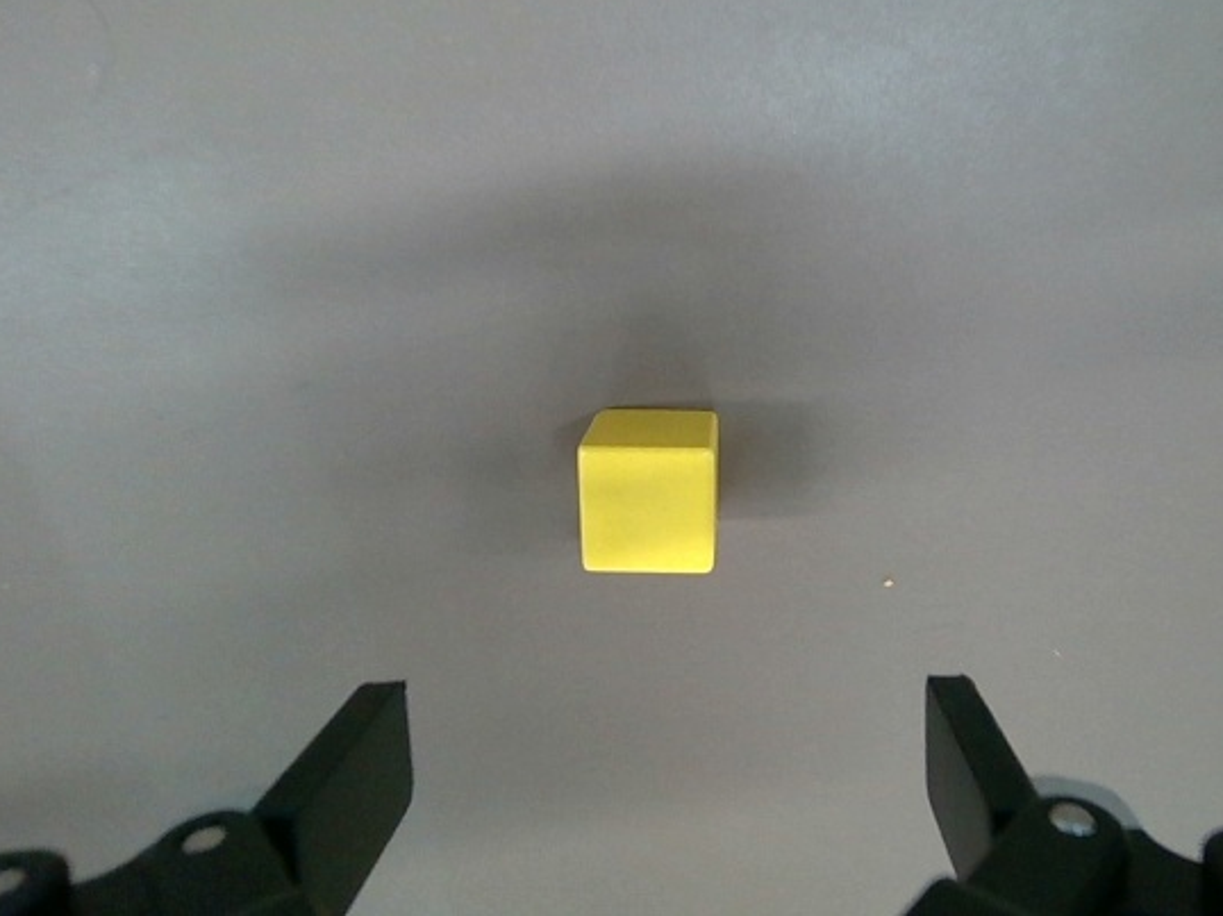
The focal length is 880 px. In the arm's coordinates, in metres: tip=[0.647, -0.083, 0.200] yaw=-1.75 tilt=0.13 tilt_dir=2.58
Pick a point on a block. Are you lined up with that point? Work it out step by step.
Block: pixel (651, 492)
Spot straight below the gripper: (714, 421)
Error right in the picture ≈ -0.022 m
Error up in the picture ≈ -0.019 m
Picture right, in the arm's axes = (cos(yaw), sin(yaw)) = (cos(-1.75), sin(-1.75)) = (-0.178, -0.984)
Picture up, in the arm's axes = (-sin(yaw), cos(yaw)) = (0.984, -0.178)
Move = error right × picture right + error up × picture up = -0.022 × (-0.178, -0.984) + (-0.019) × (0.984, -0.178) = (-0.015, 0.025) m
Goal = tip + move = (0.647, -0.083) + (-0.015, 0.025) = (0.632, -0.058) m
Length of the move = √((-0.015)² + 0.025²) = 0.029 m
Lined up (within 0.02 m)? 0.029 ≥ 0.02, so no
